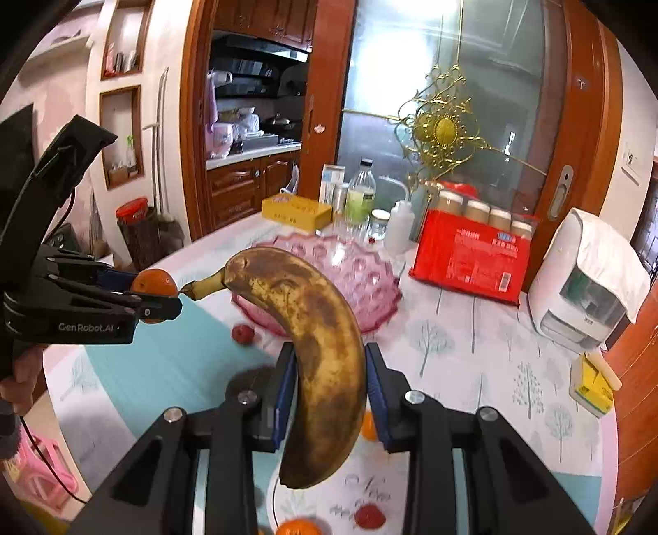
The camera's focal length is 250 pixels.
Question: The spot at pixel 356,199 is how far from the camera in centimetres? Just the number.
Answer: 61.8

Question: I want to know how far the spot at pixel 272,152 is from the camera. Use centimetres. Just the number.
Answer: 157.3

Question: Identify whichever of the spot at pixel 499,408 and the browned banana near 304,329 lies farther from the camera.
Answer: spot at pixel 499,408

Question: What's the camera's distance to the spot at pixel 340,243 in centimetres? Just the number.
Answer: 50.3

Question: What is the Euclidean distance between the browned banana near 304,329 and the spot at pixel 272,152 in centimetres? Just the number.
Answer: 178.5

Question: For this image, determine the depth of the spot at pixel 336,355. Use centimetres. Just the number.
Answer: 10.0

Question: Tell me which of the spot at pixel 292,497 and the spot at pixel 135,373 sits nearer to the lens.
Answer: spot at pixel 292,497

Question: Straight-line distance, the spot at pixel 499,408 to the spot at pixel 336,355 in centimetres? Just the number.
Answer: 37.2

